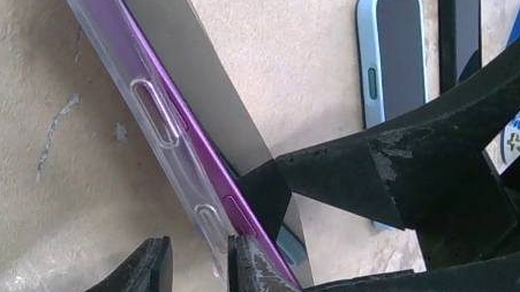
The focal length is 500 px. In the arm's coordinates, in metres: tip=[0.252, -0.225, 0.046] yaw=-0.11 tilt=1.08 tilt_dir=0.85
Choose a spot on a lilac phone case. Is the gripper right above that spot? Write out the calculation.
Lilac phone case: at (208, 193)
Where the gripper would land: (201, 246)
Offset right in the image: about -0.006 m
Offset up in the image: about 0.016 m
Image right, in the arm's axes = (cos(yaw), sin(yaw)) = (cos(-0.11), sin(-0.11)) = (0.994, -0.110)
Image up, in the arm's axes = (-sin(yaw), cos(yaw)) = (0.110, 0.994)
Move = offset right * image right + offset up * image up = -0.006 * (0.994, -0.110) + 0.016 * (0.110, 0.994) = (-0.004, 0.017) m
Goal = tip + move = (0.252, -0.225) + (-0.004, 0.017) = (0.248, -0.208) m
Distance to move = sqrt((-0.004)^2 + 0.017^2) = 0.017 m
Lined up (within 0.02 m)? 0.017 < 0.02, so yes
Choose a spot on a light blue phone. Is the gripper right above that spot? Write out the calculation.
Light blue phone: at (387, 7)
Where the gripper would land: (201, 246)
Offset right in the image: about 0.182 m
Offset up in the image: about 0.115 m
Image right, in the arm's axes = (cos(yaw), sin(yaw)) = (cos(-0.11), sin(-0.11)) = (0.994, -0.110)
Image up, in the arm's axes = (-sin(yaw), cos(yaw)) = (0.110, 0.994)
Move = offset right * image right + offset up * image up = 0.182 * (0.994, -0.110) + 0.115 * (0.110, 0.994) = (0.194, 0.094) m
Goal = tip + move = (0.252, -0.225) + (0.194, 0.094) = (0.446, -0.131) m
Distance to move = sqrt(0.194^2 + 0.094^2) = 0.216 m
Lined up (within 0.02 m)? 0.216 >= 0.02, so no
